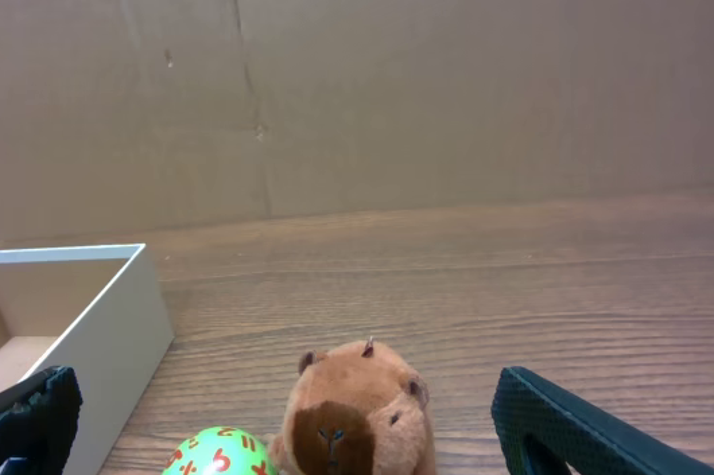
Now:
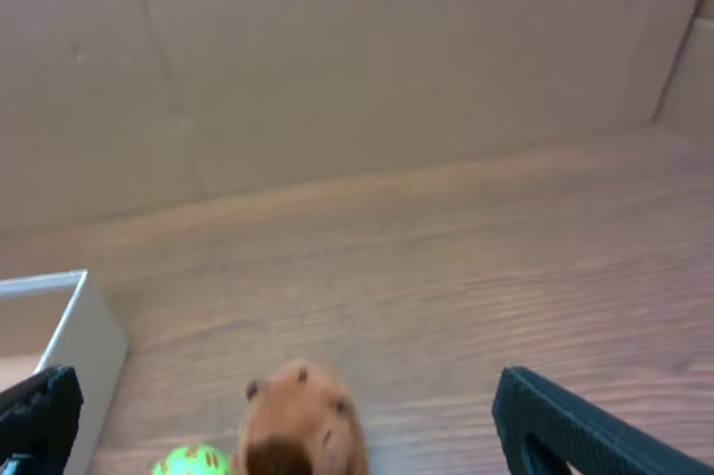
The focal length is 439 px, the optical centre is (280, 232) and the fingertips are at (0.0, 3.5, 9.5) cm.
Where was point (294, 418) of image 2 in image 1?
[355, 388]
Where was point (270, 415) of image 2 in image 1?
[326, 383]
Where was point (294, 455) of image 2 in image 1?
[353, 427]
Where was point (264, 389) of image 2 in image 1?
[321, 359]
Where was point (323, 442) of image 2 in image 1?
[390, 422]
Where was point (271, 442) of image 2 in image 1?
[325, 409]
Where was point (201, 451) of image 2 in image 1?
[236, 432]
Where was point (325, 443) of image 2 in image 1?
[392, 424]
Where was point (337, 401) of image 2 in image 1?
[409, 381]
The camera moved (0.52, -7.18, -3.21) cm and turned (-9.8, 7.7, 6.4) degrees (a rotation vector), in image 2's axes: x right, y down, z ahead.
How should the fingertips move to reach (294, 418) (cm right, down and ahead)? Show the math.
Match in image 1: (355, 388)
Lens distortion: small
Without the rotation = (355, 388) rotated by (9.8, -7.7, -6.4) degrees = (305, 300)
Disparity in y = 300 − 418 = -118 px
Pixels from centre = 300 − 232 = 68 px
Depth = (focal length × move down − pixels from centre × move ahead) / disparity = (439 × (-7.18) − 68 × (-3.21)) / (-118) = (-3152.02 − (-218.28)) / (-118) = -2933.74 / (-118) = 24.9 cm
Right of the camera = (x − centre x) × depth / focal length = (294 − 280) × 24.9 / 439 = 0.8 cm
Down from the camera = (y − centre y) × depth / focal length = (418 − 232) × 24.9 / 439 = 10.5 cm
Offset = (right, down, depth) − fingertips = (0.8, 10.5, 24.9) − (0.0, 3.5, 9.5) = (0.8, 7.0, 15.4) cm
Between the fingers? no
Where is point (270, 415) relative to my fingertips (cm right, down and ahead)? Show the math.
Match in image 1: (326, 383)
Lens distortion: small
Without the rotation = (326, 383) rotated by (9.8, -7.7, -6.4) degrees = (278, 300)
Disparity in y = 300 − 415 = -115 px
Pixels from centre = 300 − 232 = 68 px
Depth = (focal length × move down − pixels from centre × move ahead) / disparity = (439 × (-7.18) − 68 × (-3.21)) / (-115) = (-3152.02 − (-218.28)) / (-115) = -2933.74 / (-115) = 25.5 cm
Right of the camera = (x − centre x) × depth / focal length = (270 − 280) × 25.5 / 439 = -0.6 cm
Down from the camera = (y − centre y) × depth / focal length = (415 − 232) × 25.5 / 439 = 10.6 cm
Offset = (right, down, depth) − fingertips = (-0.6, 10.6, 25.5) − (0.0, 3.5, 9.5) = (-0.6, 7.1, 16.0) cm
Between the fingers? no
